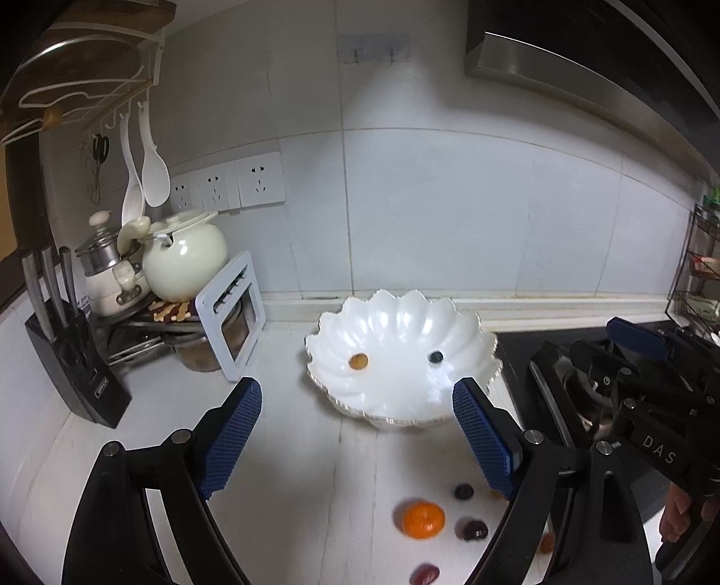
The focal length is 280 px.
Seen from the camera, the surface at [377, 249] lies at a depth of 0.486 m.
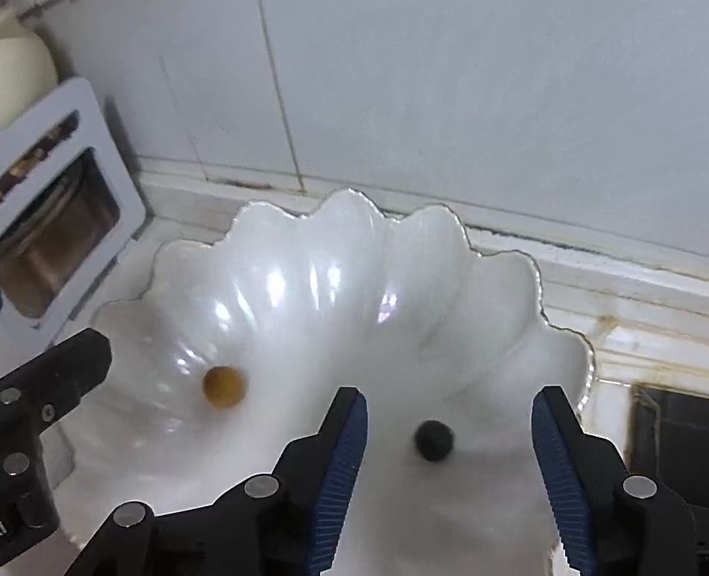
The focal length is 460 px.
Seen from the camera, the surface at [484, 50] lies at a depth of 0.204 m.
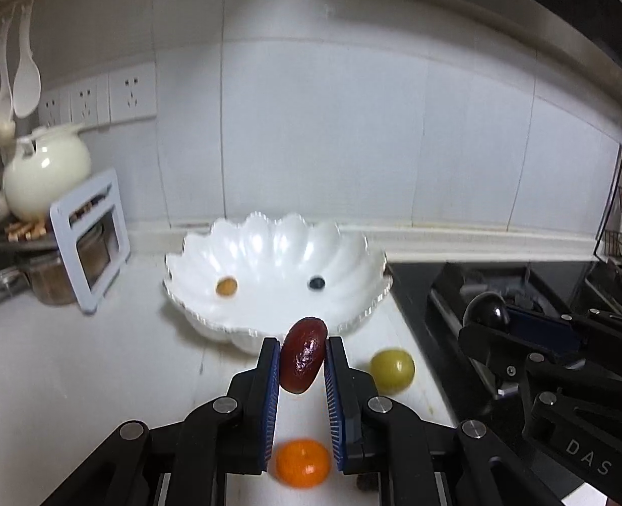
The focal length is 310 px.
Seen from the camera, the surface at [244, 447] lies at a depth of 0.061 m.
